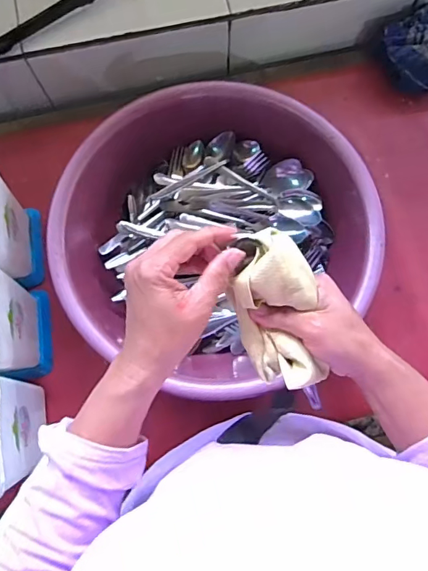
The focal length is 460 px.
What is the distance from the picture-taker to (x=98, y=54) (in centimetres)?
68.3

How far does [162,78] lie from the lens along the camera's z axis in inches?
28.79

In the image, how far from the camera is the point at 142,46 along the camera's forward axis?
685mm

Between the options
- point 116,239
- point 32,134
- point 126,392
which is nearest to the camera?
point 126,392

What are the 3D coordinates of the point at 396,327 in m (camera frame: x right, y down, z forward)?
(0.258, 0.058, 0.647)

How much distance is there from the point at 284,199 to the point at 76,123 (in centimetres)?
42.3

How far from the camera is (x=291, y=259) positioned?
0.332 meters

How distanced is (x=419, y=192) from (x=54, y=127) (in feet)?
2.031

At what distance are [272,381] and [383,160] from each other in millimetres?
474

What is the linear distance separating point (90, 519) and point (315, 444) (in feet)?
0.564

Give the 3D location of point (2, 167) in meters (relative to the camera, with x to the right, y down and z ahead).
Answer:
(-0.342, -0.191, 0.727)

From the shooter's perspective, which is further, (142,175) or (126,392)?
(142,175)

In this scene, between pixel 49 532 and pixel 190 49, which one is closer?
pixel 49 532

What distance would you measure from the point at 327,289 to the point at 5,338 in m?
0.364

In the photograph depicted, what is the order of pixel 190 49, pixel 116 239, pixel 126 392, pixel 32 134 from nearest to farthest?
pixel 126 392, pixel 116 239, pixel 190 49, pixel 32 134

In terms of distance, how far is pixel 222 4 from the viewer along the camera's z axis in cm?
63.7

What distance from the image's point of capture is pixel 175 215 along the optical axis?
625 millimetres

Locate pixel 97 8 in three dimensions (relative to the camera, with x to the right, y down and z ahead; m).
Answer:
(-0.168, -0.401, 0.635)

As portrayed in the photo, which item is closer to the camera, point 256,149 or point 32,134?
point 256,149

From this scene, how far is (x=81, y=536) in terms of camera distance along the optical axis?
0.320m

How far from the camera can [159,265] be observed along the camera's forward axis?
0.310 meters

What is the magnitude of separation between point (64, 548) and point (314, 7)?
754mm

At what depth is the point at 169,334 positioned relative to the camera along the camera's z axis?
0.313 m
